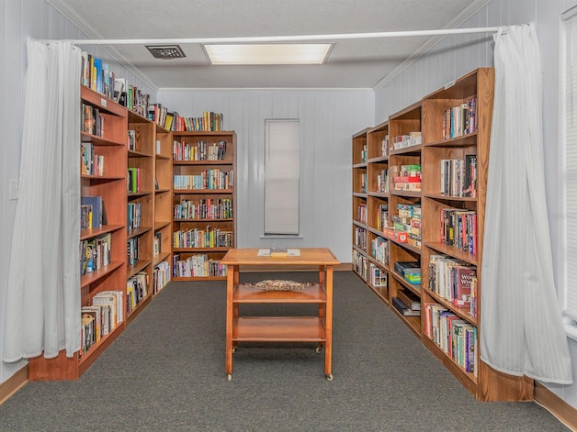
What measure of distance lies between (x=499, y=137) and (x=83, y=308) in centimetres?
311

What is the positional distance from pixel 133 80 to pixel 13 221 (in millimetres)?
3052

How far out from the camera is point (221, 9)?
3.33 meters

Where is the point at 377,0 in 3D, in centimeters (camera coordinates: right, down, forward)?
(69, -167, 317)

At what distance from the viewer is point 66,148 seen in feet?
8.23

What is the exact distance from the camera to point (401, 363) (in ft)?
9.69

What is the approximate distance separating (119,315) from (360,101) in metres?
4.44

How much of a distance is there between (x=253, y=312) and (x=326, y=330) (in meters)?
1.54

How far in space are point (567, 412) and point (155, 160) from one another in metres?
4.63

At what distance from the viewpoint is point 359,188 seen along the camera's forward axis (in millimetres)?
5975

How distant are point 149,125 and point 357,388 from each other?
3519 millimetres

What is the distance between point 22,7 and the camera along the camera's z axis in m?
2.60

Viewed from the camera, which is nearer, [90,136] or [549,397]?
[549,397]

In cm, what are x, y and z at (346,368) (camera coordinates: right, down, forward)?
(41, 107, 287)

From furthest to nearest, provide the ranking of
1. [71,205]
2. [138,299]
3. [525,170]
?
1. [138,299]
2. [71,205]
3. [525,170]

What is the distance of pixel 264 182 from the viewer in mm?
6089

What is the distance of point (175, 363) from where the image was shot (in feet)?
9.66

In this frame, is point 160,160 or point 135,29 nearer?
point 135,29

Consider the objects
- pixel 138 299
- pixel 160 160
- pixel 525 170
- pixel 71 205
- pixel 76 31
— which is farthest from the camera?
pixel 160 160

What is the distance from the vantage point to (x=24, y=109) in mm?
2471

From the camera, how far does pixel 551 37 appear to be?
2.26 meters

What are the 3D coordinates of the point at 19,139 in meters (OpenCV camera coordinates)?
(-1.67, -0.47, 2.53)

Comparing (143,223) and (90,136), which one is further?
(143,223)
